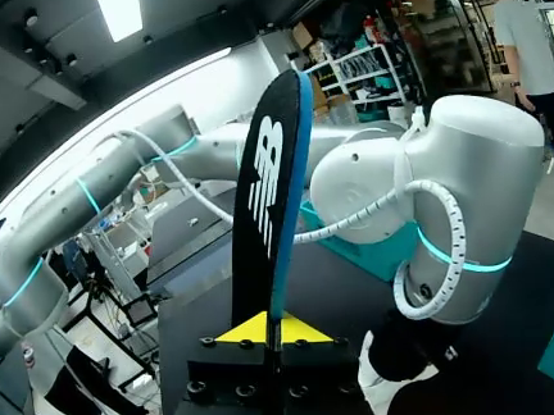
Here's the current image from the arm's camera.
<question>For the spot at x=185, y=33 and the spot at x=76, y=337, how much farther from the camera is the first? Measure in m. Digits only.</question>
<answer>1.23</answer>
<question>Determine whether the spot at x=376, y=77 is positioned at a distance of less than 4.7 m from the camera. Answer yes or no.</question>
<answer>yes</answer>
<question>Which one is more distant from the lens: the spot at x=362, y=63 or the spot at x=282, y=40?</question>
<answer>spot at x=282, y=40</answer>
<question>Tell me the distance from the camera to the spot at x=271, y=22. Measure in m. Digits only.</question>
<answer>4.30</answer>
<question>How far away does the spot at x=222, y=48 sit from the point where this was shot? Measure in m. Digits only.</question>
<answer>4.29</answer>
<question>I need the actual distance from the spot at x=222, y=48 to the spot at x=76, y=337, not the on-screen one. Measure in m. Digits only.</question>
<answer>5.39</answer>
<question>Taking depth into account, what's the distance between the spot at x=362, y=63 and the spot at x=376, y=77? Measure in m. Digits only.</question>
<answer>0.29</answer>
